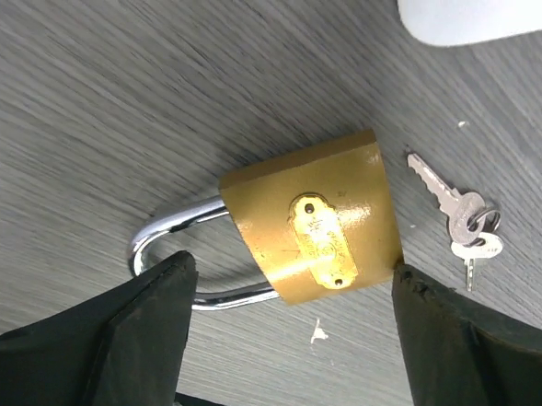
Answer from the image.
If the robot picked up the chrome shackle, would it need to carry it left or right to reach the key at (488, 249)?
right
Is the padlock to the left or right of the chrome shackle in the image?
right
